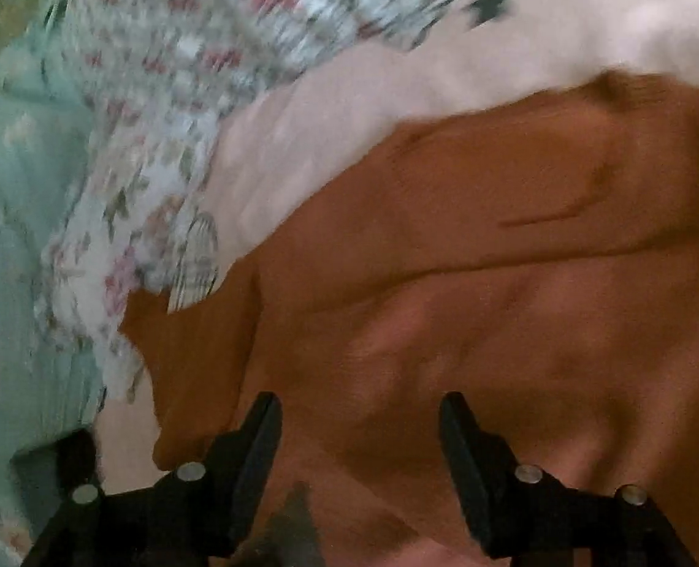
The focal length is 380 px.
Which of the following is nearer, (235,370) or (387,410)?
(387,410)

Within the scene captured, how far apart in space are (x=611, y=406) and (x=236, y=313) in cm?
26.4

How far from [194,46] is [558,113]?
0.402m

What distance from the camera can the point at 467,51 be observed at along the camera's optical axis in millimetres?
198

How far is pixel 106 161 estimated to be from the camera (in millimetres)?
474

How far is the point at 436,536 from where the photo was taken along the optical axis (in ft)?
0.467

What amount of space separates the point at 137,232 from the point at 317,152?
33.6cm

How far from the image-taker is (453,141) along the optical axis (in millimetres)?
190

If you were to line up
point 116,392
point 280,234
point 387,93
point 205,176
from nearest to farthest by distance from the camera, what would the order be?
point 387,93, point 280,234, point 205,176, point 116,392

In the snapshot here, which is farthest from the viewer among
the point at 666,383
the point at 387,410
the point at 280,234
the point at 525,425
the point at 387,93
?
the point at 280,234

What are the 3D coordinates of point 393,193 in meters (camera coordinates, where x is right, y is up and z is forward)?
(0.025, 0.052, 0.213)

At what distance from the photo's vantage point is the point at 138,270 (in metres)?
0.493

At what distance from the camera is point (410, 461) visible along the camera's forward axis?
6.56 inches

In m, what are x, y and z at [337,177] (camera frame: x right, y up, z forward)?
(-0.008, 0.073, 0.251)

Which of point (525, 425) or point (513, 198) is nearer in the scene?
point (525, 425)

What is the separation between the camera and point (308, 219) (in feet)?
0.867

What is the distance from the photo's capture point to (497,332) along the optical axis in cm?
15.9

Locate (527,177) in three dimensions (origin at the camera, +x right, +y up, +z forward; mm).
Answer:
(86, 52, 164)

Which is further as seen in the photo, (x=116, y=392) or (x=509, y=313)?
(x=116, y=392)

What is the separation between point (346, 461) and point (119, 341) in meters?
0.461

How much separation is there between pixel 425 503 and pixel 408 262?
0.406 ft

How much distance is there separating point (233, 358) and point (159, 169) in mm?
327

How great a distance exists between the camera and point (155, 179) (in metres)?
0.461
